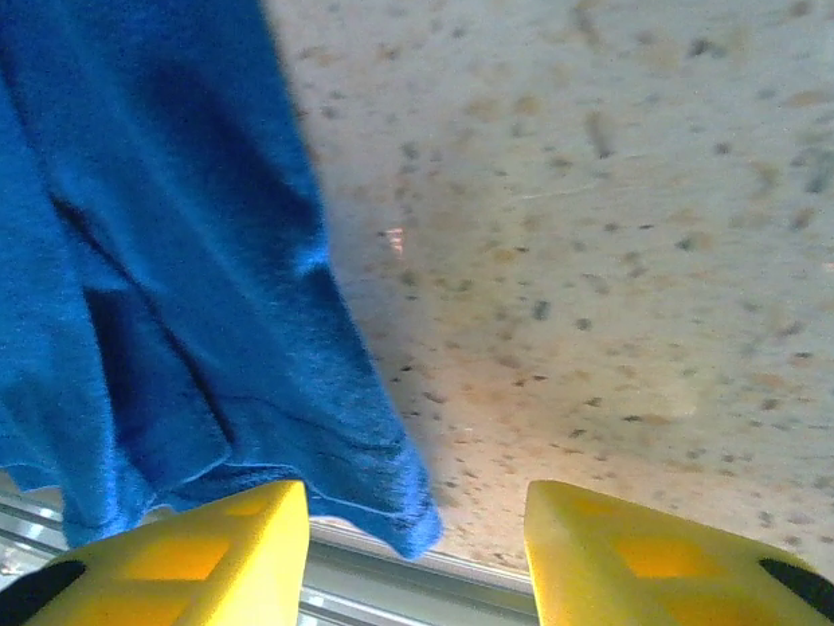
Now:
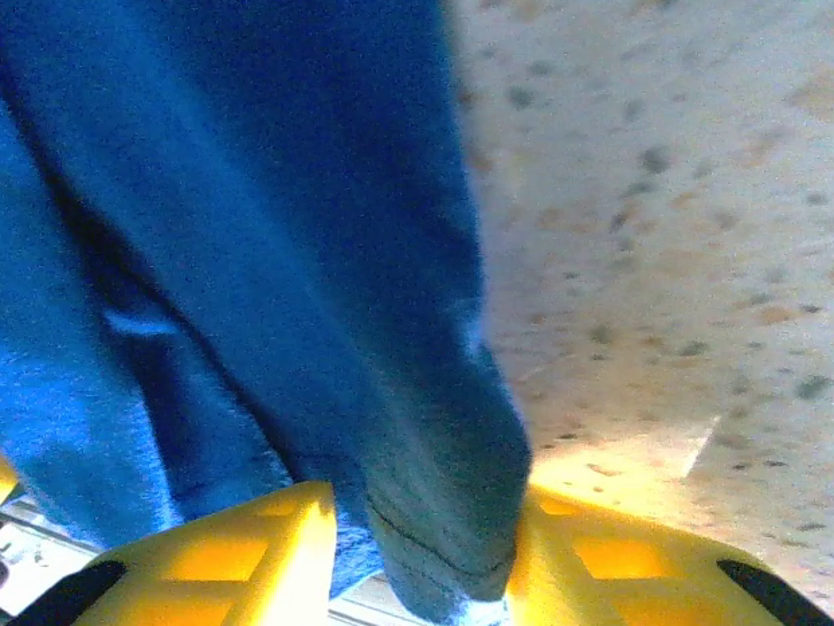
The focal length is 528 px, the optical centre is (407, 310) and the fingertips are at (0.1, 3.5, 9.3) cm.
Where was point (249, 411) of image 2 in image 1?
[180, 356]
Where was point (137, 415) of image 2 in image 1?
[90, 348]
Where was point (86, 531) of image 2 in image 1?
[46, 452]
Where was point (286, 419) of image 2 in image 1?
[209, 363]
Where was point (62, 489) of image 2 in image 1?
[28, 417]
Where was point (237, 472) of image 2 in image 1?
[170, 406]
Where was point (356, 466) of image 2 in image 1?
[268, 404]
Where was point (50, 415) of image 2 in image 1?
[22, 348]
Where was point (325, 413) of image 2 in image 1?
[235, 354]
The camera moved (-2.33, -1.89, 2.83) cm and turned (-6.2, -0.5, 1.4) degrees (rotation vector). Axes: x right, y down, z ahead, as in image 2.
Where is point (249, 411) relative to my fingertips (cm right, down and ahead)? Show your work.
Same point in image 1: (180, 356)
Lens distortion: small
With the camera's turn undone = (180, 356) rotated by (6.2, 0.5, -1.4) degrees = (187, 304)
Parallax in y = 304 - 411 = -107 px
Pixels from centre = 304 - 310 = -6 px
Depth = (focal length × move down - pixels from centre × move ahead) / parallax = (528 × (-1.89) - (-6) × 2.83) / (-107) = (-997.92 - (-16.98)) / (-107) = -980.94 / (-107) = 9.2 cm
Right of the camera = (x - centre x) × depth / focal length = (249 - 407) × 9.2 / 528 = -2.8 cm
Down from the camera = (y - centre y) × depth / focal length = (411 - 310) × 9.2 / 528 = 1.8 cm
Offset = (right, down, depth) - fingertips = (-2.8, 1.8, 9.2) - (0.1, 3.5, 9.3) = (-2.9, -1.7, -0.1) cm
Between the fingers? maybe
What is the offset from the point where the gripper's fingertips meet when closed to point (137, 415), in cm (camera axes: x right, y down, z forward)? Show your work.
Same point in image 1: (90, 348)
Lens distortion: small
With the camera's turn undone = (90, 348) rotated by (6.2, 0.5, -1.4) degrees = (97, 298)
Parallax in y = 298 - 415 = -117 px
Pixels from centre = 298 - 310 = -12 px
Depth = (focal length × move down - pixels from centre × move ahead) / parallax = (528 × (-1.89) - (-12) × 2.83) / (-117) = (-997.92 - (-33.96)) / (-117) = -963.96 / (-117) = 8.2 cm
Right of the camera = (x - centre x) × depth / focal length = (137 - 407) × 8.2 / 528 = -4.2 cm
Down from the camera = (y - centre y) × depth / focal length = (415 - 310) × 8.2 / 528 = 1.6 cm
Offset = (right, down, depth) - fingertips = (-4.2, 1.6, 8.2) - (0.1, 3.5, 9.3) = (-4.3, -1.9, -1.1) cm
Between the fingers? no
